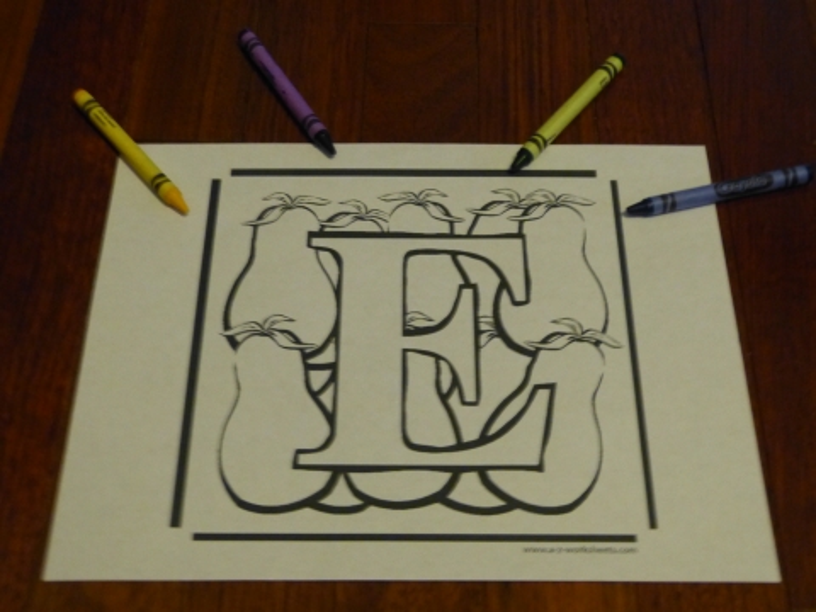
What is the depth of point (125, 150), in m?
0.543
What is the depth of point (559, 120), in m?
0.557
